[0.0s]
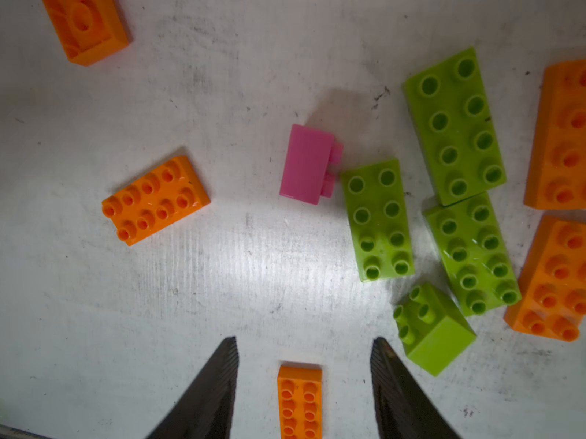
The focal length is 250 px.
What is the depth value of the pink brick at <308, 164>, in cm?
11.6 centimeters
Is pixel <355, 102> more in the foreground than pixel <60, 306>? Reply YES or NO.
YES
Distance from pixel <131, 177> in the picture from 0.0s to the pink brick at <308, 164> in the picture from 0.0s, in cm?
12.7 centimeters
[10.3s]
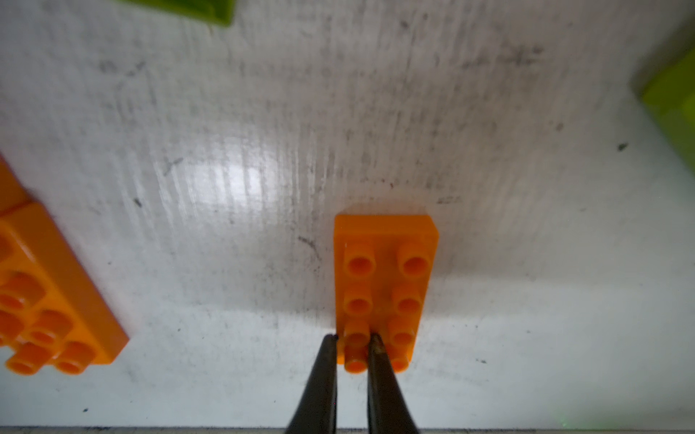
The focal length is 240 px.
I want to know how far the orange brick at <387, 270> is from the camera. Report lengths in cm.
7.9 centimeters
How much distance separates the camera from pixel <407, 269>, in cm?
7.8 centimeters
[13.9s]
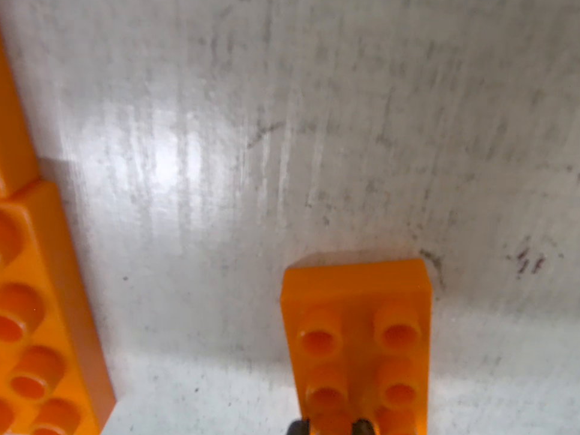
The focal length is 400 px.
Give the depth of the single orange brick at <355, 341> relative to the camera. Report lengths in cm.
8.7 centimeters
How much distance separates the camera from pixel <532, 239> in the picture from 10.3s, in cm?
9.4 centimeters
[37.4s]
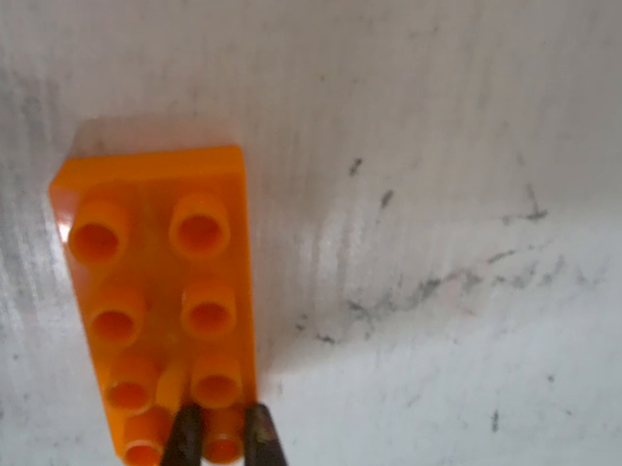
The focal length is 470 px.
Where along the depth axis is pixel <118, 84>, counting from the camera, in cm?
7.4 centimeters
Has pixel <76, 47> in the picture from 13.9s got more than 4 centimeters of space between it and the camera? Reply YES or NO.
YES
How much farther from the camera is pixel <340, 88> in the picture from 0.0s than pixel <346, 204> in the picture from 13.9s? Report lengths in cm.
4.7 centimeters
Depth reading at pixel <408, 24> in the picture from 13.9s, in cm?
7.1 centimeters
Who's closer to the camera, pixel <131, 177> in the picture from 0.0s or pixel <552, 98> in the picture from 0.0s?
Pixel <552, 98> in the picture from 0.0s
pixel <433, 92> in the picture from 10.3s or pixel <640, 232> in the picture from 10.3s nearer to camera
Pixel <433, 92> in the picture from 10.3s
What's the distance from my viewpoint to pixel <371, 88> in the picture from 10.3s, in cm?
6.6 centimeters
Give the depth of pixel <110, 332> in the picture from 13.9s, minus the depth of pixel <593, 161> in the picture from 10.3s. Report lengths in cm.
2.6 centimeters
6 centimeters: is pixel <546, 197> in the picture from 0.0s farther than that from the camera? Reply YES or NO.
YES
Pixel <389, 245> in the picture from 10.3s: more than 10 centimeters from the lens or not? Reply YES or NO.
NO
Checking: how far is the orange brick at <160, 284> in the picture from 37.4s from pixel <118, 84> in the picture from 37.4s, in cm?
3.4 centimeters
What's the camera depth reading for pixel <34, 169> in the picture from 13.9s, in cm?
8.5 centimeters
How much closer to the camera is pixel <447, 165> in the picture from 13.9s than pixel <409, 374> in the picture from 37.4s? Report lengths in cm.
4.3 centimeters
